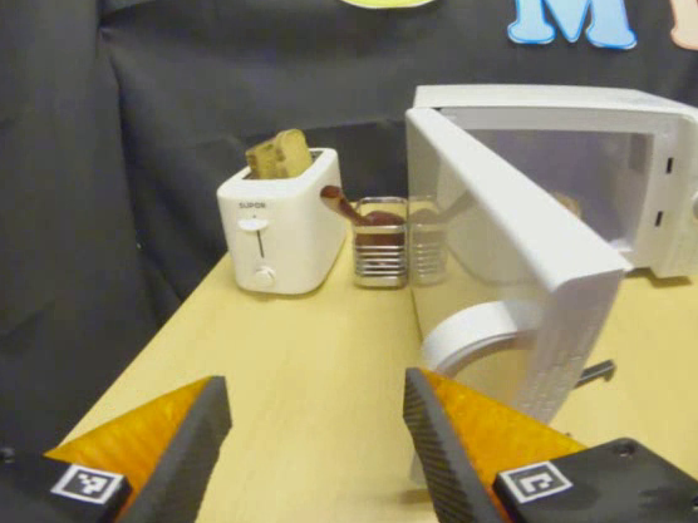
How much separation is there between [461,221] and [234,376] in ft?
0.975

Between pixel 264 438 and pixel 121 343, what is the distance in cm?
59.8

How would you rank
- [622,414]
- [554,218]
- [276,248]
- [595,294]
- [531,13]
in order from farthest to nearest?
[531,13] → [276,248] → [622,414] → [554,218] → [595,294]

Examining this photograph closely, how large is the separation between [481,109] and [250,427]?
0.415 meters

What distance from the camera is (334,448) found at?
12.19 inches

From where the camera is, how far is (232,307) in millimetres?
499

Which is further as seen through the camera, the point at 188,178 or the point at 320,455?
the point at 188,178

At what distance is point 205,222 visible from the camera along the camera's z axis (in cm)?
85.5

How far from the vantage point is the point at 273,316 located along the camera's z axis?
48.3cm

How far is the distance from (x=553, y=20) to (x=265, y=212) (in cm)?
77.4

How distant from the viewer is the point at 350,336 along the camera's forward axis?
445mm

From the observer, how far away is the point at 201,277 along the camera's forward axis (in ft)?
3.048

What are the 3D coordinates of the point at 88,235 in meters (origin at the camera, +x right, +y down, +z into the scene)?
(-0.505, -0.042, 0.661)

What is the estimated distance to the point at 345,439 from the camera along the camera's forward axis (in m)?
0.317

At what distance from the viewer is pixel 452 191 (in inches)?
9.18

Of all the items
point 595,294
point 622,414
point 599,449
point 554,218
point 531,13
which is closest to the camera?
point 599,449

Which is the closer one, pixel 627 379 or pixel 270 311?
pixel 627 379

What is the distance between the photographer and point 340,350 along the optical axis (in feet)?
1.392

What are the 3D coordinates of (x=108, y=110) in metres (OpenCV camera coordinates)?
(-0.501, -0.342, 0.668)

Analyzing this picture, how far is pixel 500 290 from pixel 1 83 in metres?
0.763

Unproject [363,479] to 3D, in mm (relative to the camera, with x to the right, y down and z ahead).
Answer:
(15, 201, 278)

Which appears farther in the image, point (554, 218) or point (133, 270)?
point (133, 270)

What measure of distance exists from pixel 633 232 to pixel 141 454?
578 mm
